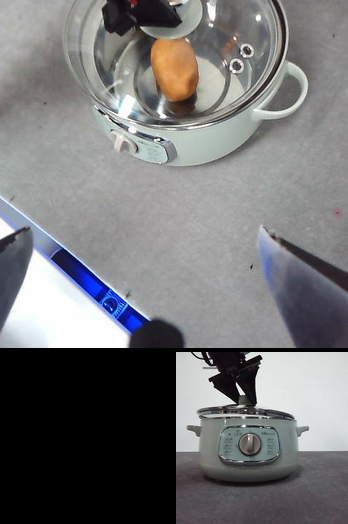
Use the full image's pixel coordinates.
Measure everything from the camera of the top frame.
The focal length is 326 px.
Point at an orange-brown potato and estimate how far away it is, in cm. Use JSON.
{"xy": [175, 69], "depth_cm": 39.6}
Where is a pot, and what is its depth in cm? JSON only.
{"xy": [219, 138], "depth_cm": 37.9}
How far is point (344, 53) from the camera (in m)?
0.49
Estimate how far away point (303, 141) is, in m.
0.46
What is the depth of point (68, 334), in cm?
42.2
